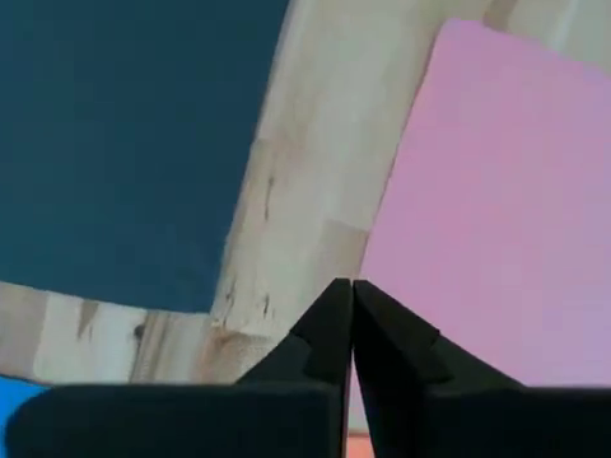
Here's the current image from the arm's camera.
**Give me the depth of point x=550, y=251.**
268 mm

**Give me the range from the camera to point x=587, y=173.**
255 mm

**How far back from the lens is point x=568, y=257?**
271 mm

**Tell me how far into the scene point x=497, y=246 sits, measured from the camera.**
259 mm

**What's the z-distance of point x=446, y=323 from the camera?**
271 mm

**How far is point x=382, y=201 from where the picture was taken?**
238 mm

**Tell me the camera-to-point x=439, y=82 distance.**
223 mm

